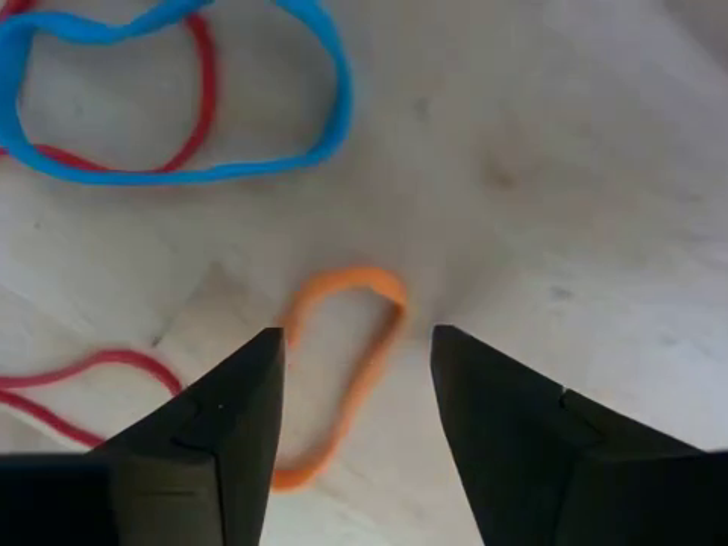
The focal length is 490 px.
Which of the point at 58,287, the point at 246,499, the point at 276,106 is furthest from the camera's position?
the point at 58,287

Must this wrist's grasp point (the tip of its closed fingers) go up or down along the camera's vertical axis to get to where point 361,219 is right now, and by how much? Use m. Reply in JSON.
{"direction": "up", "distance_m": 0.029}

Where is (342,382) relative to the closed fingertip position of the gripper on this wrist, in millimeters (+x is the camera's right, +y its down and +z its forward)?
(-7, 10, 14)

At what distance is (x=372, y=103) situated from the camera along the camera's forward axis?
0.297ft

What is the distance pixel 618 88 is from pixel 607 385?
0.07 m

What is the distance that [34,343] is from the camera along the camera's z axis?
127 mm

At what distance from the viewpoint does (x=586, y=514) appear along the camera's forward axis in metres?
0.06

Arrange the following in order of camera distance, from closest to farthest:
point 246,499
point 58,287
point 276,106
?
point 246,499 < point 276,106 < point 58,287

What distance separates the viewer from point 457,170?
96 millimetres

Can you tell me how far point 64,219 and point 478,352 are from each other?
0.309 feet

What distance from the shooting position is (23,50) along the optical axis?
89 millimetres

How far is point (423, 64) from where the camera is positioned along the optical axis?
0.284 ft

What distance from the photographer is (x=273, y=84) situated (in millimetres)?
90

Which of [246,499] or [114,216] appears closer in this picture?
[246,499]

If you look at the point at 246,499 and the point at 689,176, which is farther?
the point at 689,176

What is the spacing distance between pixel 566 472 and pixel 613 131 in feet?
0.20

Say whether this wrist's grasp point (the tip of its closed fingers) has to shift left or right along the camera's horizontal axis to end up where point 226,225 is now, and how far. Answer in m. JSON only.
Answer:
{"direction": "left", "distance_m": 0.031}

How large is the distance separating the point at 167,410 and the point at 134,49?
2.62 inches

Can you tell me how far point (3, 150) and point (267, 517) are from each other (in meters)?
0.13

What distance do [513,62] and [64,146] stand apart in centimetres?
9.0

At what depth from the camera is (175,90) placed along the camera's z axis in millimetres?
91

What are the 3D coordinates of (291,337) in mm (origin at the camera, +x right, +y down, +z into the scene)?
(-17, 15, 118)

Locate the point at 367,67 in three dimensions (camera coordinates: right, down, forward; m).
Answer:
(0.001, -0.036, 0.087)

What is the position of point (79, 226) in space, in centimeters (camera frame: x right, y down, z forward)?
(-6.5, -1.1, 10.8)

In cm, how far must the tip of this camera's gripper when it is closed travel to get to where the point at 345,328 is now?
1.0

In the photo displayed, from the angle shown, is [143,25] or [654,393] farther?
[654,393]

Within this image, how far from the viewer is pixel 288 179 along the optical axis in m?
0.10
